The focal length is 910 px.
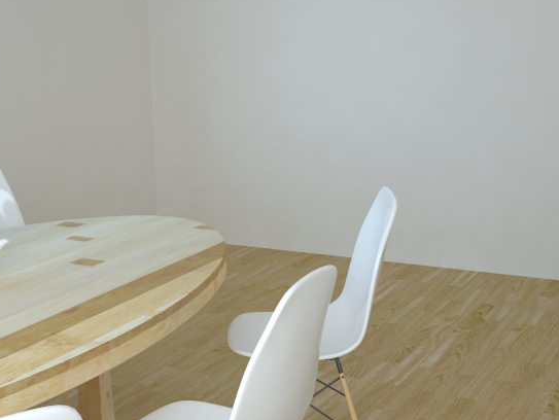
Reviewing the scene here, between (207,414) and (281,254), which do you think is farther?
(281,254)

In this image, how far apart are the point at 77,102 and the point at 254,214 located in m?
1.31

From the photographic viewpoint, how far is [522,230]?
4.99 metres

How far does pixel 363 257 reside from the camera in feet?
9.42

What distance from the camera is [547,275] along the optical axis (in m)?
4.98

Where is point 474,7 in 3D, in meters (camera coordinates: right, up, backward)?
(1.03, 1.07, -4.86)

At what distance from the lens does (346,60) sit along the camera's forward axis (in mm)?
5244

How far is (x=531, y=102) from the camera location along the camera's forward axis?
4827mm

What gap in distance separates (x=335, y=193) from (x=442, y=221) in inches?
25.6

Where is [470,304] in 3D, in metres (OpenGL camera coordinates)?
(0.92, -0.45, -4.58)

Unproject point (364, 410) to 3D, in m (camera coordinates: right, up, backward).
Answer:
(0.30, -0.72, -3.39)

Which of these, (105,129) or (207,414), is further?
(105,129)

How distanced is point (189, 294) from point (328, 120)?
10.4ft

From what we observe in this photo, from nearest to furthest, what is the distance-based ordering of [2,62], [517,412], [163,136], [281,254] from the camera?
[517,412] → [2,62] → [281,254] → [163,136]

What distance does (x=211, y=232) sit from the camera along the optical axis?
2995 millimetres

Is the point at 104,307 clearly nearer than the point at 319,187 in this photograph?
Yes

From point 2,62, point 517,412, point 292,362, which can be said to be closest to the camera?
point 292,362

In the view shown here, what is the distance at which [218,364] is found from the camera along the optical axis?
3835 mm

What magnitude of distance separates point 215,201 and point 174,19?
1197mm

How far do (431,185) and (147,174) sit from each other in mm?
1877

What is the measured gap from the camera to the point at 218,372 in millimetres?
3757

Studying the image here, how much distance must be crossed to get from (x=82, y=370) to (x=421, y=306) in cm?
285

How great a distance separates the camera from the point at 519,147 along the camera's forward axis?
4.91 m
